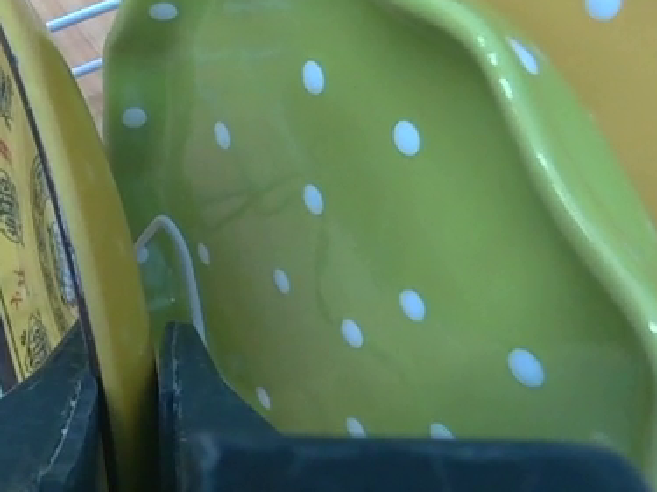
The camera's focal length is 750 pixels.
deeper object, the patterned plate located at 14,177 vs the spot at 593,428: the patterned plate located at 14,177
depth offset the spot at 218,256 relative to the spot at 128,366: 11.5 cm
measured distance the patterned plate located at 14,177 to the spot at 459,46: 11.8 cm
the spot at 459,46 depth estimate: 11.5 cm
distance from camera to the spot at 253,149: 19.3 cm
